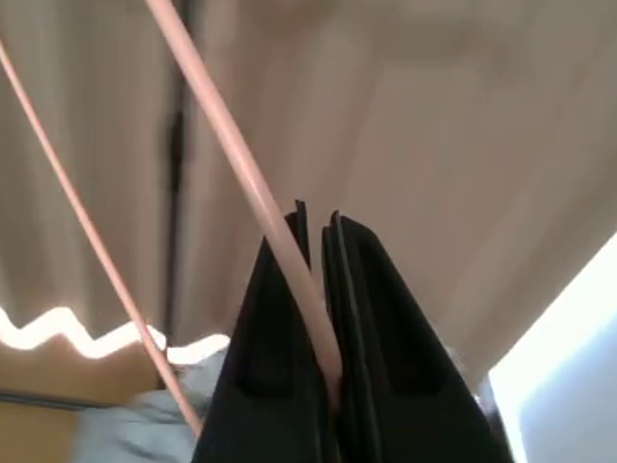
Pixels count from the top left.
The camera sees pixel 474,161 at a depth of 897 millimetres.
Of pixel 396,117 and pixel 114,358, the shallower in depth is pixel 396,117.
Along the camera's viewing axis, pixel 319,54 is 791 millimetres out.
